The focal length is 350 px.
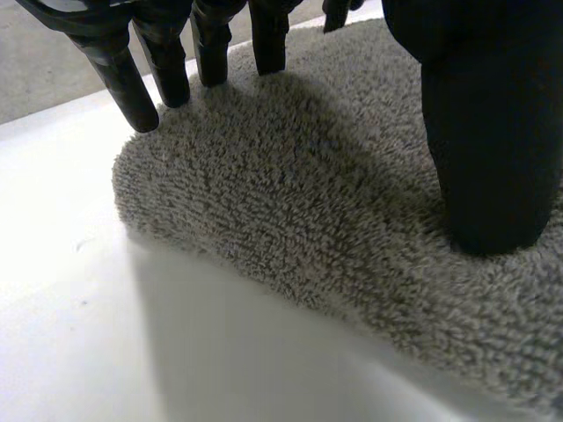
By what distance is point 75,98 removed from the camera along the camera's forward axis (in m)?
0.584

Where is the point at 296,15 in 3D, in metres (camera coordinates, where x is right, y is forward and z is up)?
(0.028, 0.712, 0.413)

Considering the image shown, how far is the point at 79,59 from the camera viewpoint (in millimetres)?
565

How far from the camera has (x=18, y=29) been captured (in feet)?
1.687

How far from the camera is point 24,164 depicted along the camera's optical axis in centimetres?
34.0

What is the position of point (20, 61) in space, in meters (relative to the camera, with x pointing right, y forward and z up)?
(-0.405, 0.530, 0.237)

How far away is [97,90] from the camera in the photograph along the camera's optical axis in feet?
1.951

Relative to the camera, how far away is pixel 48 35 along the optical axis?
53.4 cm

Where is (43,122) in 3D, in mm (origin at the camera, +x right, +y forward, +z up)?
(-333, 477, 128)

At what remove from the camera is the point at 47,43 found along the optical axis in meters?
0.537

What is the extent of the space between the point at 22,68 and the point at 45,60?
1.37 inches

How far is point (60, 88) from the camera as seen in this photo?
22.35 inches

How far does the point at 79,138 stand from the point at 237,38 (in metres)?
0.421

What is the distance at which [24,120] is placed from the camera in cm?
52.8
